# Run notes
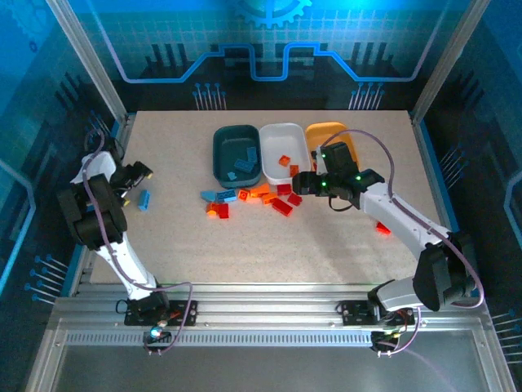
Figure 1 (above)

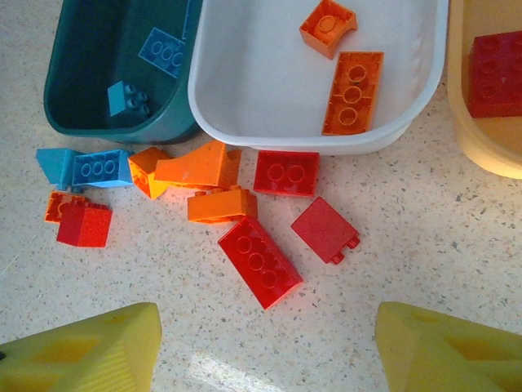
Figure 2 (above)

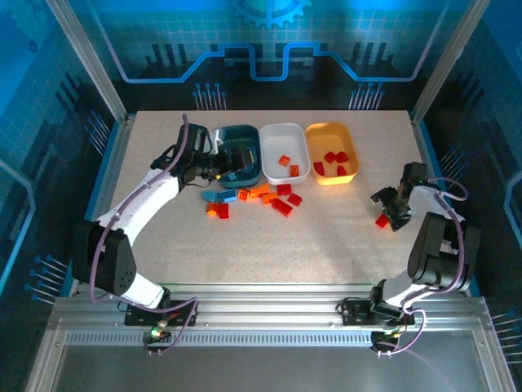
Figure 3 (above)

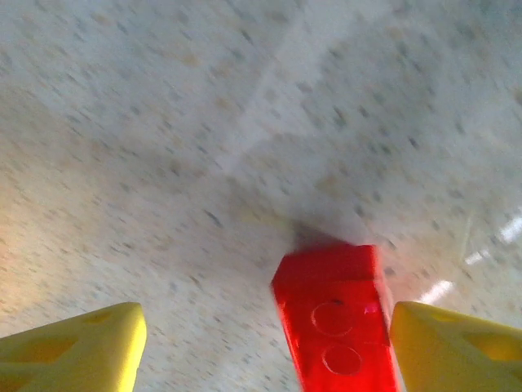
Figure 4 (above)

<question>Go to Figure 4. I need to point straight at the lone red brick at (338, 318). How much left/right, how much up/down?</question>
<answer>2.1 cm right and 0.1 cm down</answer>
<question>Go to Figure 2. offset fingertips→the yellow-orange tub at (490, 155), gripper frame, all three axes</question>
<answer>11.0 cm right, 2.3 cm up and 8.1 cm forward</answer>
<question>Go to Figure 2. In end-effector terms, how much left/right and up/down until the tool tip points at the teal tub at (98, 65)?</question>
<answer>17.5 cm left and 5.1 cm up</answer>
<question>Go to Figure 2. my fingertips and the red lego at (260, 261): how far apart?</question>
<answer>14.3 cm</answer>
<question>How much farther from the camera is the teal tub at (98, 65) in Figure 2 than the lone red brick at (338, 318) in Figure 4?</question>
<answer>23.9 cm</answer>
